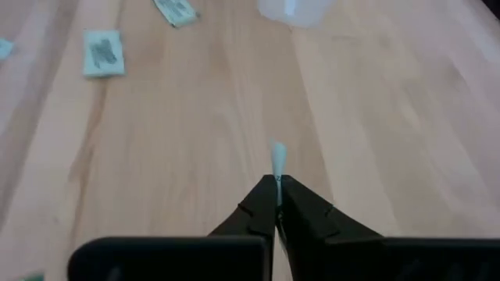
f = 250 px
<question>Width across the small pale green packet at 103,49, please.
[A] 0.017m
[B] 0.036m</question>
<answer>B</answer>
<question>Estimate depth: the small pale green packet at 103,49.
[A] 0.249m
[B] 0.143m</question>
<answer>A</answer>
